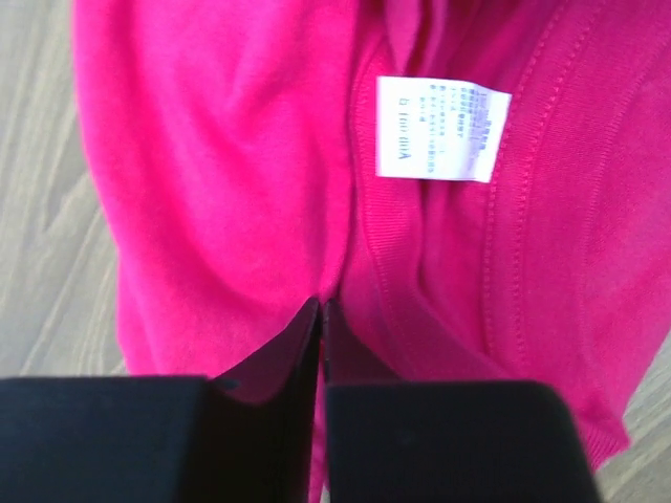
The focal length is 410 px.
- If the goal is to get the cloth at pixel x=226, y=112 nearer the photo's vertical midline, should I tap its left or right side?
- Left.
- Would the NumPy slice img[:, img.shape[1] // 2:] include the part of the cloth at pixel x=226, y=112?
- No.
